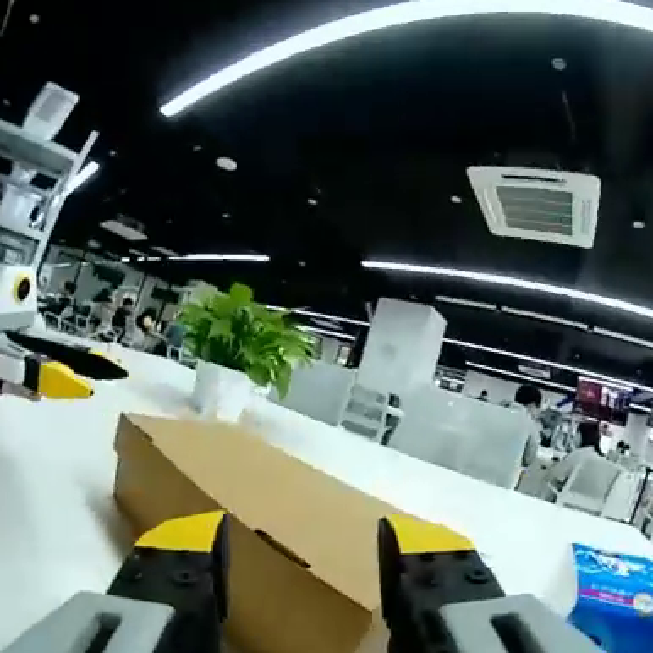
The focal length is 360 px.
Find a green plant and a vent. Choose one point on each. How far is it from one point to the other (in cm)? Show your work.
Green plant: at (235, 334), depth ≈ 83.3 cm
Vent: at (528, 203), depth ≈ 196.2 cm
Difference in the image plane ≈ 209.7 cm
Depth difference = 196.2 − 83.3 = 112.9 cm
Total distance = √(difference in the image plane² + depth difference²) = √(209.7² + 112.9²) = 238.2 cm
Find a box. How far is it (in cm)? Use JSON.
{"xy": [307, 623], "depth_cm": 14.0}
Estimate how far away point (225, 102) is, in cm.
227.5
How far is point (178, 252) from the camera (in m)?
5.555
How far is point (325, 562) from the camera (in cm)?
16.0
